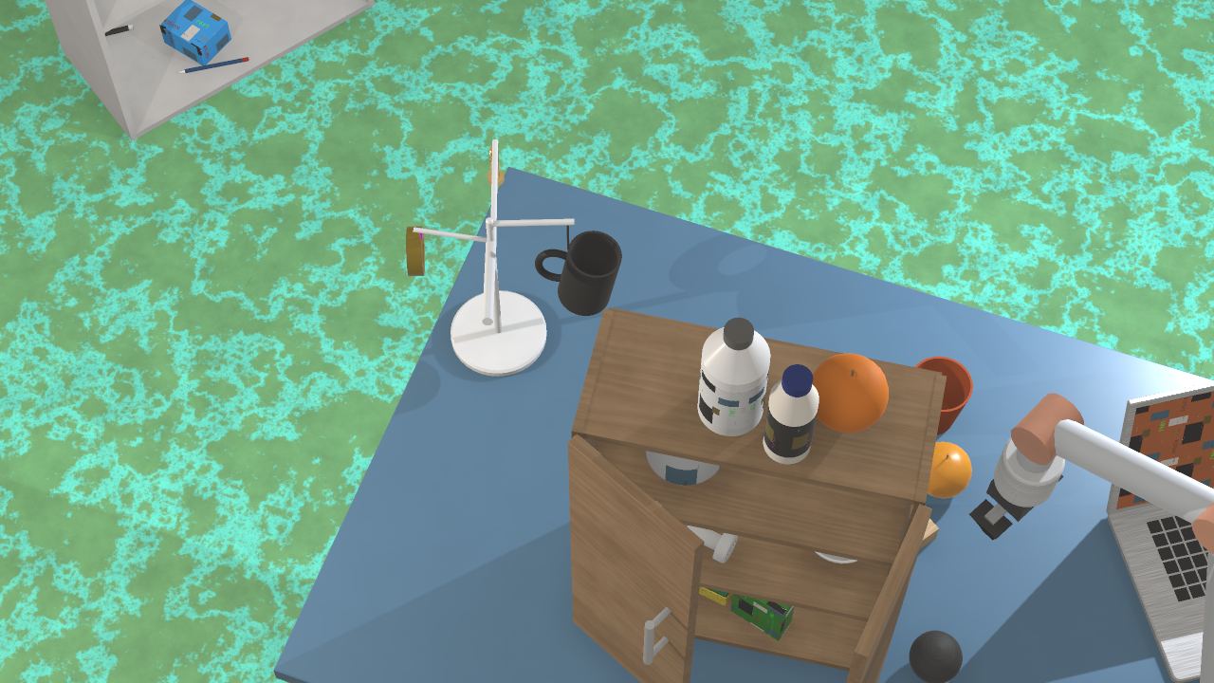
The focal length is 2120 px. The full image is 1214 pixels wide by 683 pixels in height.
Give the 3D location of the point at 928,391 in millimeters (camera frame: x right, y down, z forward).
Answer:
(339, 52, 2234)

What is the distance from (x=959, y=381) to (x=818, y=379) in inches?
23.94

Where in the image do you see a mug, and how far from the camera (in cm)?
[585, 271], 274.3 cm

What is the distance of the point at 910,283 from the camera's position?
3656mm

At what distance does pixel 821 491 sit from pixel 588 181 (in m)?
1.503

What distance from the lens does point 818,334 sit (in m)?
2.834

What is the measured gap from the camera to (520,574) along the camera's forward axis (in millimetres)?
2659

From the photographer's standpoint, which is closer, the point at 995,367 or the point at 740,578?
the point at 740,578

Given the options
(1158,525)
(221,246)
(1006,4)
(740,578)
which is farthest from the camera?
(1006,4)

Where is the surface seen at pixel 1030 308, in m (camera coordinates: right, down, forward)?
(0.725, -0.056, 3.631)

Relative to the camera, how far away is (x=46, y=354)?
3581 millimetres

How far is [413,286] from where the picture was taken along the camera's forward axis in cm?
365.0

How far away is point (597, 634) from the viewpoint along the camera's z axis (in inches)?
101.72

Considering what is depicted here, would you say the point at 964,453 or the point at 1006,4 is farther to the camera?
the point at 1006,4

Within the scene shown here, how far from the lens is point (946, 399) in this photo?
277.3 cm

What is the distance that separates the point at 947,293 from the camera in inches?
143.55

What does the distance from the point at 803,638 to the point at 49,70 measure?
6.520 feet

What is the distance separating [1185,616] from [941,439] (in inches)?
14.79
